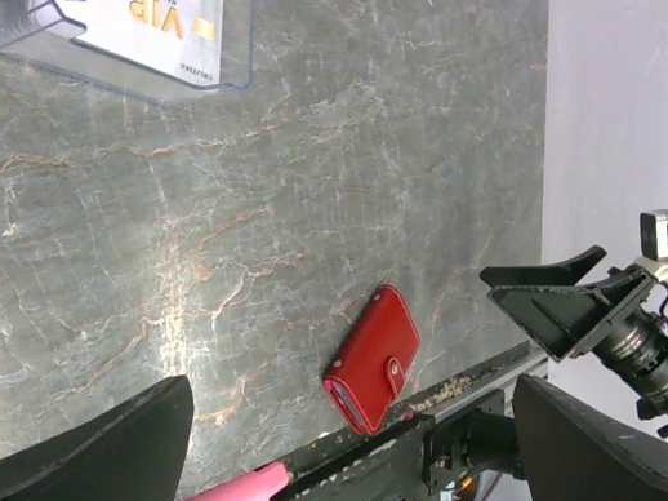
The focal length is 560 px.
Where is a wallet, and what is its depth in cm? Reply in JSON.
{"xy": [366, 373], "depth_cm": 44.6}
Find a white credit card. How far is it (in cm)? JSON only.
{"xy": [161, 32], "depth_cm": 24.5}
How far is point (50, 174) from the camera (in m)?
0.255
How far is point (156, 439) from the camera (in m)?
0.119
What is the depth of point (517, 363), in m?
0.781
